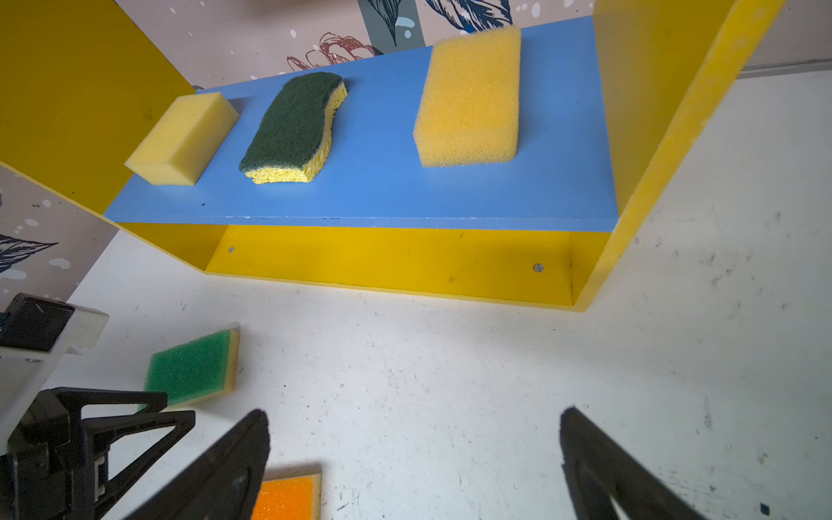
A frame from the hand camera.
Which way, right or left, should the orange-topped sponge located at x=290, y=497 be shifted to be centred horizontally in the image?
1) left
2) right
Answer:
2
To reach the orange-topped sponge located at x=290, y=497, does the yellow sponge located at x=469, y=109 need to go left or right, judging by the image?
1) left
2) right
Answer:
1
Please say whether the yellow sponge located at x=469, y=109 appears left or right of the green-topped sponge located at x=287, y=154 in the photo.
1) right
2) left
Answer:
1
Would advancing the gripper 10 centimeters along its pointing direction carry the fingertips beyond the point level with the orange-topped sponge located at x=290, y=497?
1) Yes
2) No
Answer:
1
